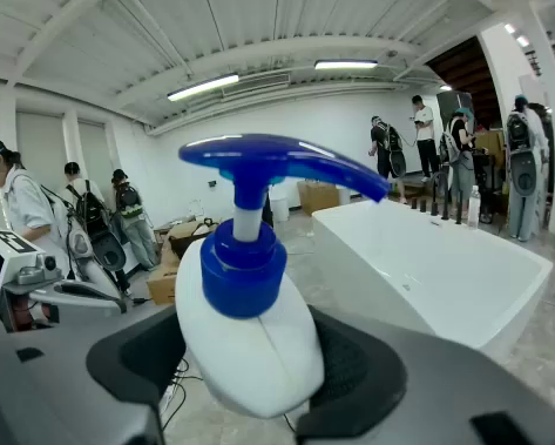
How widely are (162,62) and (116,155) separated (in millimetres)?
1660

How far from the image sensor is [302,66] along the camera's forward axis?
257.9 cm

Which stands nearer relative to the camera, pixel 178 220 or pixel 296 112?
pixel 178 220

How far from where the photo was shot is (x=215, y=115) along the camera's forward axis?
3432 mm

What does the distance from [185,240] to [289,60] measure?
3.439 meters

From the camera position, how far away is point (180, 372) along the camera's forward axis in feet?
2.562

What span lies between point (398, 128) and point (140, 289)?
6.355m

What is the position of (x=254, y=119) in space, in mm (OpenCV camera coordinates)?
(-461, -2309, 3610)

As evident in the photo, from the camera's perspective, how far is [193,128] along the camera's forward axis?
3475 millimetres

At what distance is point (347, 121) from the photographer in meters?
3.855

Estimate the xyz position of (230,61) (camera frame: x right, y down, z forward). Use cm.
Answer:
(-58.3, -235.7, 199.2)

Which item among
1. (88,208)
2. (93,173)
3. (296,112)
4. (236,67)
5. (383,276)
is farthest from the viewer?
(296,112)

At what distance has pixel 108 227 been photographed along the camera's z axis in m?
1.380

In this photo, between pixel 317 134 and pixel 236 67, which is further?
pixel 317 134

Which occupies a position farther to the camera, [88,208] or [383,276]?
[88,208]

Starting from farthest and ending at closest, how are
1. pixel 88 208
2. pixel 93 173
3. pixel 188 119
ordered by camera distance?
pixel 188 119, pixel 93 173, pixel 88 208

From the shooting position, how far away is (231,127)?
3.592 metres

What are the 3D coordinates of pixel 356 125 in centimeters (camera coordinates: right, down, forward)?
(194.8, -229.5, 389.3)

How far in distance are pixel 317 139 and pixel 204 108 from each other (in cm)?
255.9

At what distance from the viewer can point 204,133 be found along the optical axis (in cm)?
354.1

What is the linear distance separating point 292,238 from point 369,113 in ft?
12.377

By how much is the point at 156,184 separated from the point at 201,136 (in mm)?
1492

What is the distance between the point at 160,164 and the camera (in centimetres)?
344.4
